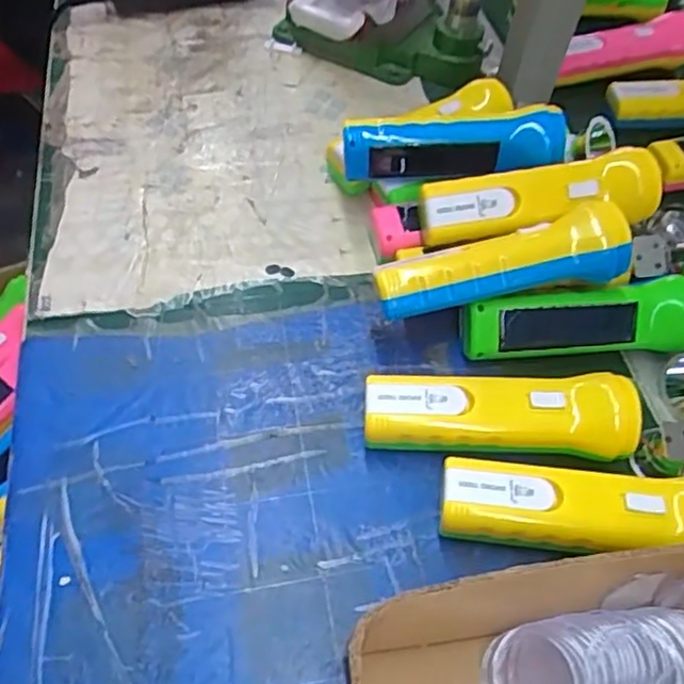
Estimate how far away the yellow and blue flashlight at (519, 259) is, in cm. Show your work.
Edges: (373, 278), (632, 234)
Real span ≈ 16.4 cm
Apparent span = √((632 - 373)² + (278 - 234)²) = 263 px
Focal length ≈ 690 px
Depth = focal length · real span / apparent span = 690 · 16.4 / 263 = 43.0 cm
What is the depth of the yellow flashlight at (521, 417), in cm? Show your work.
Edges: (364, 417), (643, 417)
Real span ≈ 16.7 cm
Apparent span = 643 - 364 = 279 px
Depth = focal length · real span / apparent span = 690 · 16.7 / 279 = 41.3 cm
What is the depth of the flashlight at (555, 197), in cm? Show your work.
Edges: (419, 211), (663, 181)
Real span ≈ 16.6 cm
Apparent span = √((663 - 419)² + (211 - 181)²) = 246 px
Depth = focal length · real span / apparent span = 690 · 16.6 / 246 = 46.6 cm
